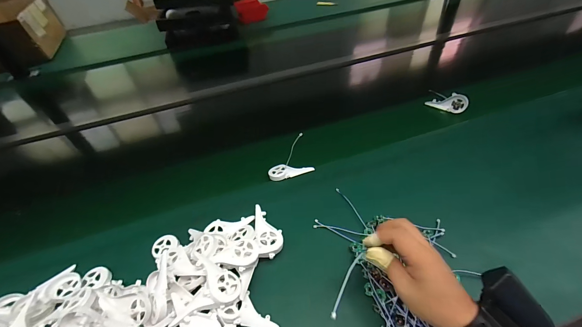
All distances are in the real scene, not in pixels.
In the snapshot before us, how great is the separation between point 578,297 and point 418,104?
1.675 ft

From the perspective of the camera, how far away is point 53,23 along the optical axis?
122.9 centimetres

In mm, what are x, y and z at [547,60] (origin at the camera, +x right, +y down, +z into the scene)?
(1294, -522, 1354)

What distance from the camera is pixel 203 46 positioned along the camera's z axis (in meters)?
1.174

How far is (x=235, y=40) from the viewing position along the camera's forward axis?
1.240 meters

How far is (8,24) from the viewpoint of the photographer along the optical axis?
0.966m

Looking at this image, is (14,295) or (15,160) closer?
(14,295)

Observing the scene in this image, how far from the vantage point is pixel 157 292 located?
38.3 cm

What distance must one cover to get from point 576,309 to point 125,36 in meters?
1.581

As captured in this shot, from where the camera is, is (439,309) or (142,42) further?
(142,42)

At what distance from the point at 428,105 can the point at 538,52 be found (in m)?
1.242

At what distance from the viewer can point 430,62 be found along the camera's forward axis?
168.0 cm

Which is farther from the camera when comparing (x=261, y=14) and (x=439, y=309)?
(x=261, y=14)

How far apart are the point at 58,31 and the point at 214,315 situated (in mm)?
1544

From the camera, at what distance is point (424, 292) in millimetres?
294

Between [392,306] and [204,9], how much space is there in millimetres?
1186

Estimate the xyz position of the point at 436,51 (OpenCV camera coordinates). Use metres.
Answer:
(0.875, -0.673, 1.613)

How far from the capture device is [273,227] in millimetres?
474

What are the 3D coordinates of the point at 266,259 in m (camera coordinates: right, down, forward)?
(-0.039, 0.156, 0.438)

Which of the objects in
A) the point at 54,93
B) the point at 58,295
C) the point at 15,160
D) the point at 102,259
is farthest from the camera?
the point at 54,93

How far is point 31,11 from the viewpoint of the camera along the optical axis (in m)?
1.097

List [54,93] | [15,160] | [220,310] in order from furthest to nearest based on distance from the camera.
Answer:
[54,93] → [15,160] → [220,310]

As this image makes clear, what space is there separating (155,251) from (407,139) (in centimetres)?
55.0
